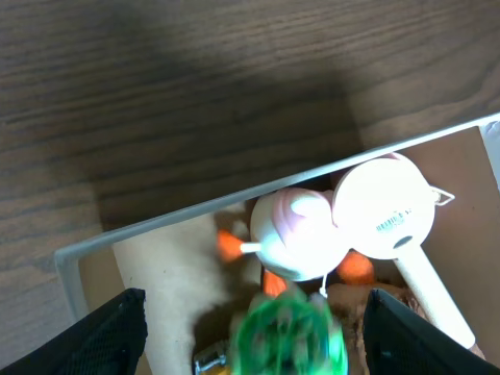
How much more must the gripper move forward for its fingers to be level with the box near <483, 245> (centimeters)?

roughly 6.7 centimeters

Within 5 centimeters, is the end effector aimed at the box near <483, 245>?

no

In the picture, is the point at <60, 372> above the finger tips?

no

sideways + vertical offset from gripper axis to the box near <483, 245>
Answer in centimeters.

11.8 centimeters right, 2.7 centimeters down

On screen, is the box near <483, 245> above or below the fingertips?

above

